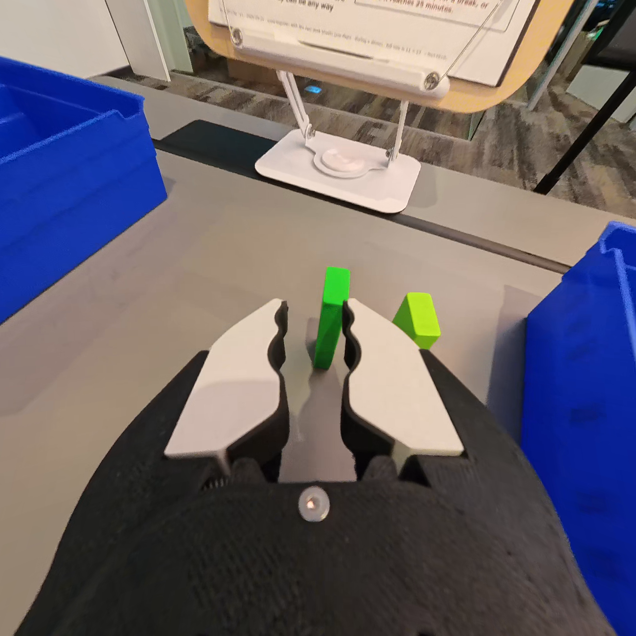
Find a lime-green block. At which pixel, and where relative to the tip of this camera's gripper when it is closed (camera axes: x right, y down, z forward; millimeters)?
[418, 320], offset (58, 8, 5)

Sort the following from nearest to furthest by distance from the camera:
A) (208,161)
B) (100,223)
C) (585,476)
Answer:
1. (585,476)
2. (100,223)
3. (208,161)

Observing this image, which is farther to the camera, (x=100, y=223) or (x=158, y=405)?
(x=100, y=223)

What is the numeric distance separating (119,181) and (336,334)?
0.896ft

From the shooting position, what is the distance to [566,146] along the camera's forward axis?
2.291 meters

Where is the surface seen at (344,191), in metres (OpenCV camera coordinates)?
(0.037, -0.174, 0.367)

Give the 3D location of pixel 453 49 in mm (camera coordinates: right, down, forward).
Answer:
(114, -225, 223)

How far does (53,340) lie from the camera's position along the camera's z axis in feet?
0.726

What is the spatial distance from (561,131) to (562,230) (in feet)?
10.789

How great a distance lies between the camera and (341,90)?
8.899ft

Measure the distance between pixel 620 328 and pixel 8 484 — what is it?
375 mm

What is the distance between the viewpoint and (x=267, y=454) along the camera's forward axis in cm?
7.5

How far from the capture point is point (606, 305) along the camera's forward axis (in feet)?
0.547

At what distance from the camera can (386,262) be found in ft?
0.990

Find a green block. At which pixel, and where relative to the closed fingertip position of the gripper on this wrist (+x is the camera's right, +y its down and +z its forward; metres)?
(330, 316), offset (0.009, 0.006, 0.016)

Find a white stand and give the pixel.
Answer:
(337,172)

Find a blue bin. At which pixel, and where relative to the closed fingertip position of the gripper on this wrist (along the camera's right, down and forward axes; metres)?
(69, 165), offset (-0.204, -0.119, 0.075)

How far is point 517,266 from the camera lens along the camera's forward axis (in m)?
0.314

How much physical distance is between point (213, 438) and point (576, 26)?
404.7cm

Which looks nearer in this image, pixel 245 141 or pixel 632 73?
pixel 245 141

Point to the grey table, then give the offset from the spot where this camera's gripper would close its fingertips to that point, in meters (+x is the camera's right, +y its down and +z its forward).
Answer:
(223, 258), offset (-0.100, -0.058, 0.142)

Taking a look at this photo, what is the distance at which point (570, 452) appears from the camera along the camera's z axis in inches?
5.96
